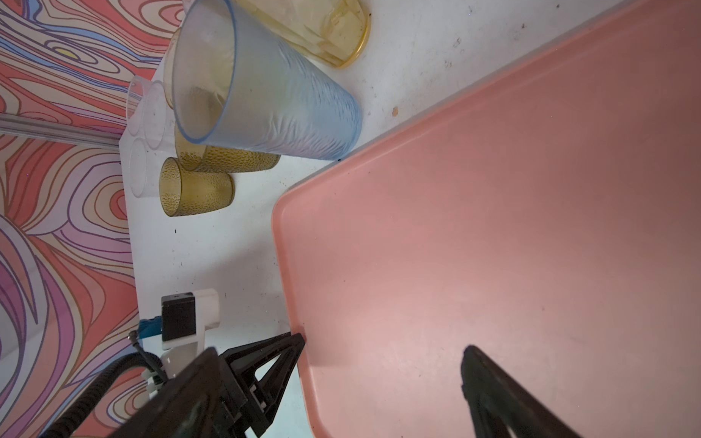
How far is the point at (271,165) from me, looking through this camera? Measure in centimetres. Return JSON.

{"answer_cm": 32}

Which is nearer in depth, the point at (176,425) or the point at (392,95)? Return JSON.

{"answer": "point at (176,425)"}

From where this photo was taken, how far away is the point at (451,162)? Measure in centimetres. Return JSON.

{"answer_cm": 21}

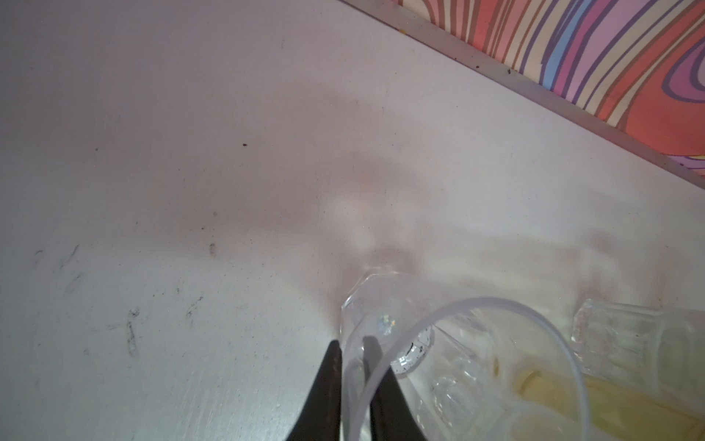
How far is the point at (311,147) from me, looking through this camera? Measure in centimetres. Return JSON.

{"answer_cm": 16}

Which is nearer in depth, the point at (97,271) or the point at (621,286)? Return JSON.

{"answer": "point at (97,271)"}

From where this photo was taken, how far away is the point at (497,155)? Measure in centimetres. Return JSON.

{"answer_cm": 21}

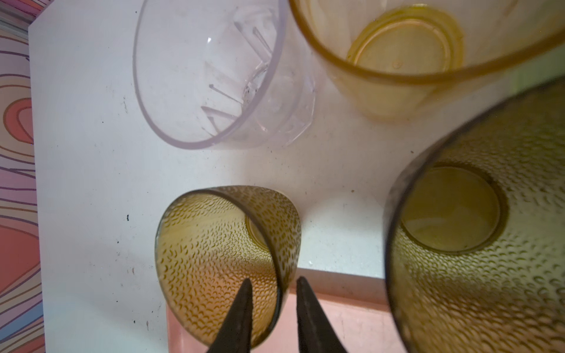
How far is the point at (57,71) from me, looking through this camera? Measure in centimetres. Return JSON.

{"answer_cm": 34}

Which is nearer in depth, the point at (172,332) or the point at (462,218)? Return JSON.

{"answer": "point at (462,218)"}

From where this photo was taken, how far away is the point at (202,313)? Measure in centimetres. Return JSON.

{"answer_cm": 11}

